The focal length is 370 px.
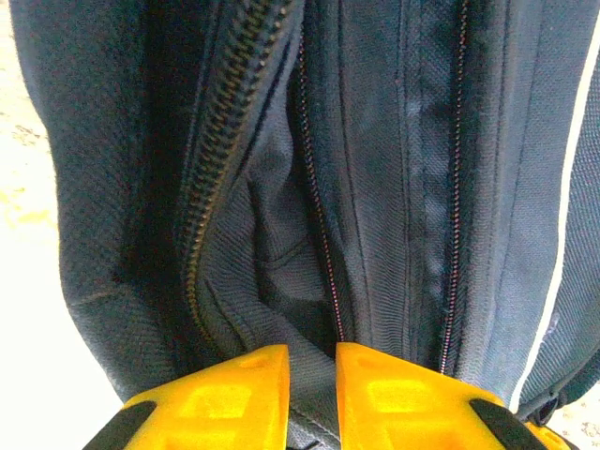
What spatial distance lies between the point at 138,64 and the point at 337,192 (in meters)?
0.06

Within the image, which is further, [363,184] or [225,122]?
[363,184]

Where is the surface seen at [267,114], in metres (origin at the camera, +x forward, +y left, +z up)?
(0.076, 0.008, 0.023)

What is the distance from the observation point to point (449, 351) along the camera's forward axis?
11.7 cm

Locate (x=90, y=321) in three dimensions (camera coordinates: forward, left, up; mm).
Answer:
(75, 44, -20)

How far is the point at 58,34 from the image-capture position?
0.218ft

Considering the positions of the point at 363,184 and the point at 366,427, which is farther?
the point at 363,184

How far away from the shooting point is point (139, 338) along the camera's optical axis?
0.08 m

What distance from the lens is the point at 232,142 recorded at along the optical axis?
0.238 ft

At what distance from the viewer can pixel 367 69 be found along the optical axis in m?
0.09

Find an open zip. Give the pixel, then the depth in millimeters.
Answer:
(211, 187), 75 millimeters

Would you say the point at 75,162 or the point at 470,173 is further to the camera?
the point at 470,173

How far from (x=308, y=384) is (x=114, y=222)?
0.07 metres

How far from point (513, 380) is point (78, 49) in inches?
7.18

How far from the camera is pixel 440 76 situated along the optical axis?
0.10 metres

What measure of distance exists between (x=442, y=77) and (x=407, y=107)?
0.45 inches

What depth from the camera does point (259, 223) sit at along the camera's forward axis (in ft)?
0.31

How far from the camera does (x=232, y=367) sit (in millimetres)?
76
